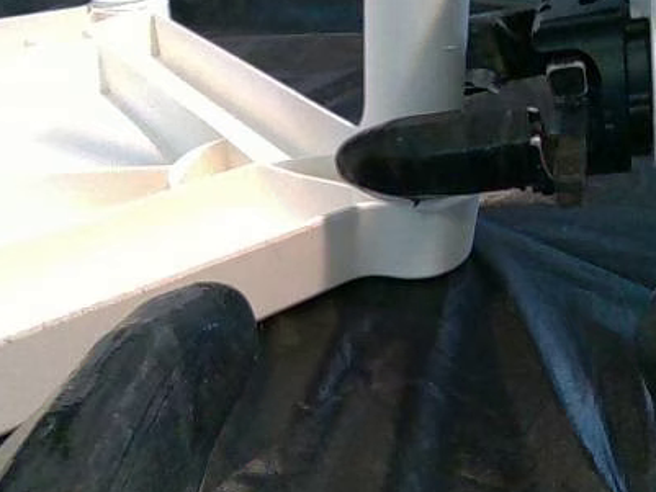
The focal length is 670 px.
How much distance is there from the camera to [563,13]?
7.55 inches

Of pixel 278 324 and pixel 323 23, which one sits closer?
pixel 278 324

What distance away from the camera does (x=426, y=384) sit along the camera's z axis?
0.681 feet

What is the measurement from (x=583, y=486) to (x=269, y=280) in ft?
0.366

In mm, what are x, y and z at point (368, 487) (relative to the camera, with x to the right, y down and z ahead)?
(11, 65, 180)

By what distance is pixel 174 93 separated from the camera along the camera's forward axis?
33.8cm

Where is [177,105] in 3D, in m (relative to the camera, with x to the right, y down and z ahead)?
(-0.071, -0.067, 0.328)

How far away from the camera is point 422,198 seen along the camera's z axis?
216 mm

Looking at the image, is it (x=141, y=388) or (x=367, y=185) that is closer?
(x=141, y=388)

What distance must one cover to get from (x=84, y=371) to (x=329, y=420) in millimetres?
135

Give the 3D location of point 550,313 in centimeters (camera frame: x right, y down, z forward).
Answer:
(7.8, 2.4, 23.0)

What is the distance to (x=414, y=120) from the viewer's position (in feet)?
0.681

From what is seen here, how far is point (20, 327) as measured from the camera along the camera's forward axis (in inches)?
7.02

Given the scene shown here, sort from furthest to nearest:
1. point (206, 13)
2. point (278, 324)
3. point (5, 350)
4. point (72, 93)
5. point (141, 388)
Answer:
point (206, 13)
point (72, 93)
point (278, 324)
point (5, 350)
point (141, 388)

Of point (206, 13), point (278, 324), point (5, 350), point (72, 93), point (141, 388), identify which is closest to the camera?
point (141, 388)

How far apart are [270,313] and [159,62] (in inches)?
9.51

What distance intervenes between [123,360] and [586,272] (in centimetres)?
21.3

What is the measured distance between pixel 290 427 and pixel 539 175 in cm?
10.3

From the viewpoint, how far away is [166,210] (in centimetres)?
21.6

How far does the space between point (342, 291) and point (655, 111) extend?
4.77 inches

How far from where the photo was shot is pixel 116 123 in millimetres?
380

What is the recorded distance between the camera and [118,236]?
208 millimetres

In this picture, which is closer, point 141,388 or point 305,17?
point 141,388
